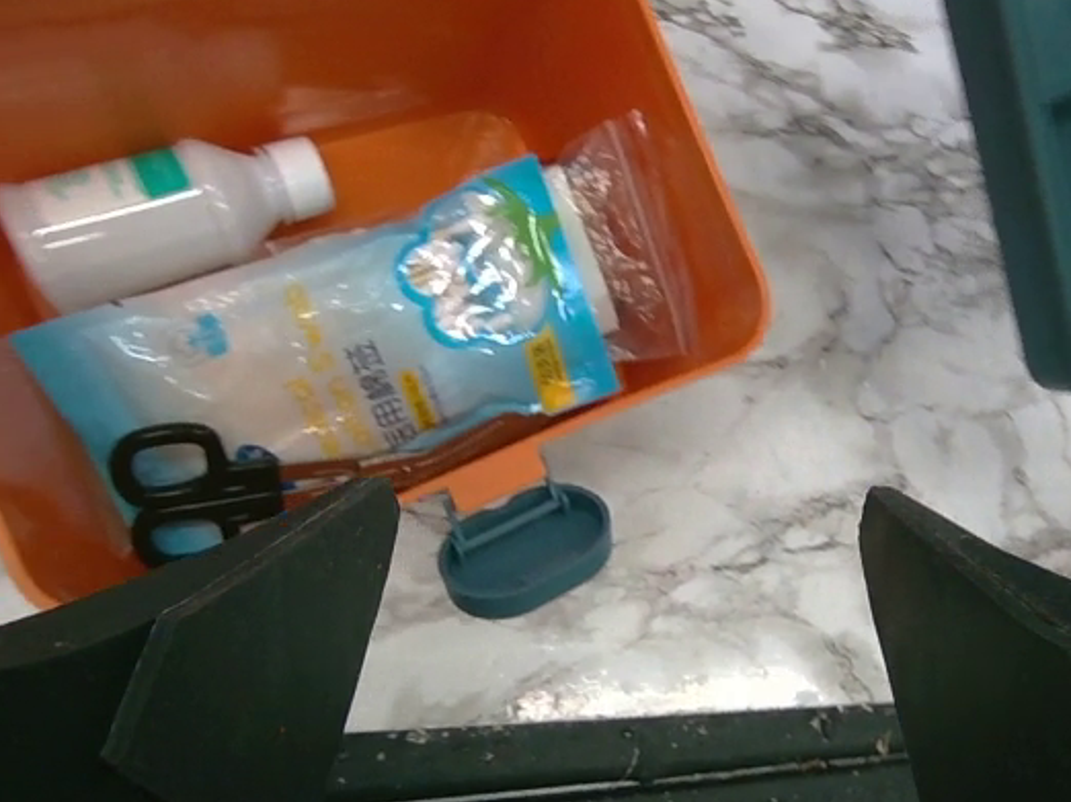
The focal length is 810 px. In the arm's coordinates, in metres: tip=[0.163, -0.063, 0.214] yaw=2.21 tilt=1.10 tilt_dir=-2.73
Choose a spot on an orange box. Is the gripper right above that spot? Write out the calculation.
Orange box: pixel (148, 31)
Going straight down, the gripper lands at: (506, 521)
Gap right in the image: about -0.104 m
Gap up in the image: about 0.137 m
Image right, in the arm's axes = (cos(yaw), sin(yaw)) = (cos(2.21), sin(2.21)) = (-0.597, 0.803)
Image up, in the arm's axes = (-sin(yaw), cos(yaw)) = (-0.803, -0.597)
Move = gap right * image right + gap up * image up = -0.104 * (-0.597, 0.803) + 0.137 * (-0.803, -0.597) = (-0.048, -0.165) m
Goal = tip + move = (0.163, -0.063) + (-0.048, -0.165) = (0.115, -0.228) m
Length of the move = sqrt((-0.048)^2 + (-0.165)^2) = 0.172 m
Lined up (within 0.02 m)? 0.172 >= 0.02, so no
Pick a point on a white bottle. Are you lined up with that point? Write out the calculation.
White bottle: pixel (117, 230)
Going straight down, the gripper lands at: (506, 521)
Gap right in the image: about -0.116 m
Gap up in the image: about 0.096 m
Image right, in the arm's axes = (cos(yaw), sin(yaw)) = (cos(2.21), sin(2.21)) = (-0.597, 0.803)
Image up, in the arm's axes = (-sin(yaw), cos(yaw)) = (-0.803, -0.597)
Move = gap right * image right + gap up * image up = -0.116 * (-0.597, 0.803) + 0.096 * (-0.803, -0.597) = (-0.008, -0.150) m
Goal = tip + move = (0.163, -0.063) + (-0.008, -0.150) = (0.155, -0.213) m
Length of the move = sqrt((-0.008)^2 + (-0.150)^2) = 0.150 m
Lined up (within 0.02 m)? 0.150 >= 0.02, so no
